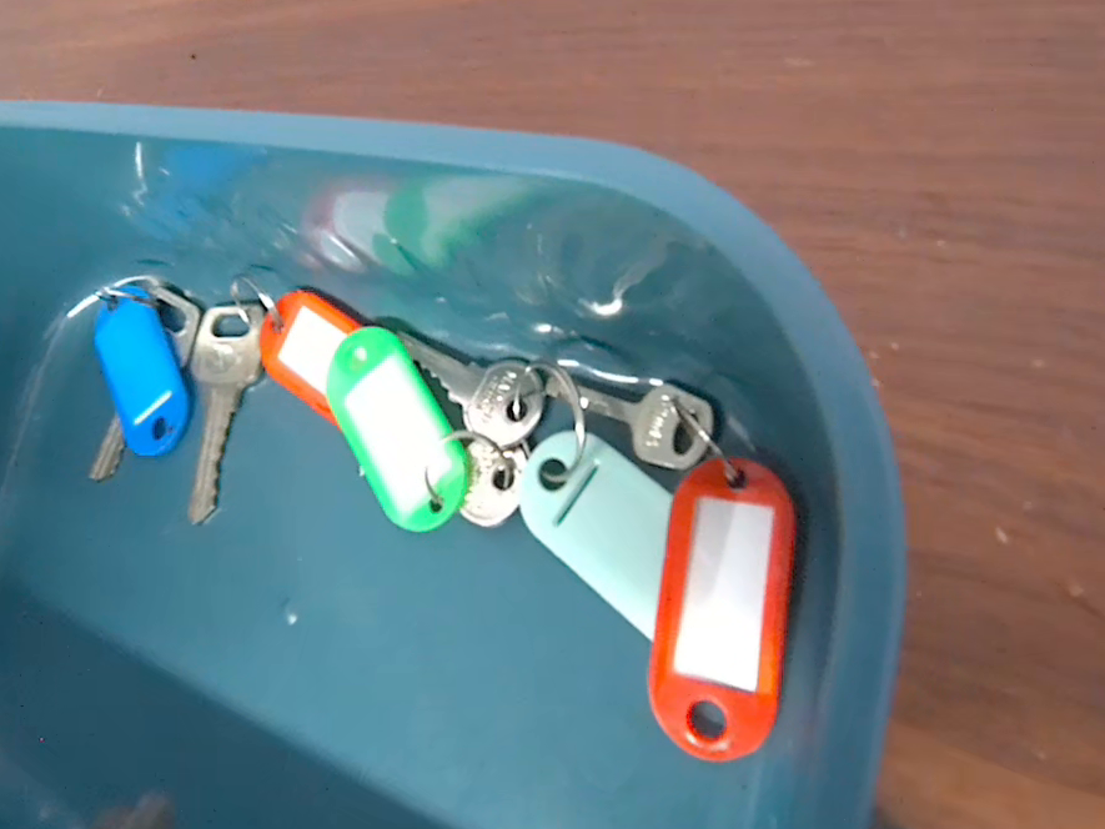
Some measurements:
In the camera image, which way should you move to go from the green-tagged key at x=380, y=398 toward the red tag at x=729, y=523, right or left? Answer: right
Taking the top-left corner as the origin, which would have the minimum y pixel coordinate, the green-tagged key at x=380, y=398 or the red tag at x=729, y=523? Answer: the green-tagged key
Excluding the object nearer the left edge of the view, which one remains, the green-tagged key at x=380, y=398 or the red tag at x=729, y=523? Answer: the red tag
